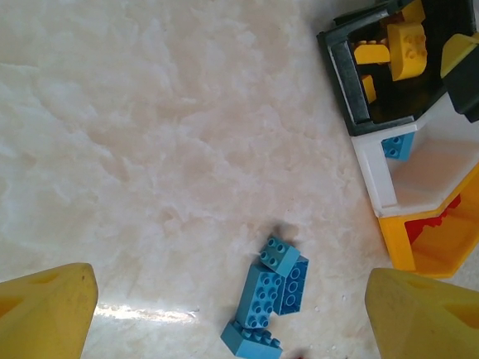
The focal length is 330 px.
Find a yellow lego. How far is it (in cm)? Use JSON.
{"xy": [406, 36], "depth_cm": 35.3}
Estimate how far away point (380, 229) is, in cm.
43.1
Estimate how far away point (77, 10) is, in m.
0.241
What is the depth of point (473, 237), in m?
0.461
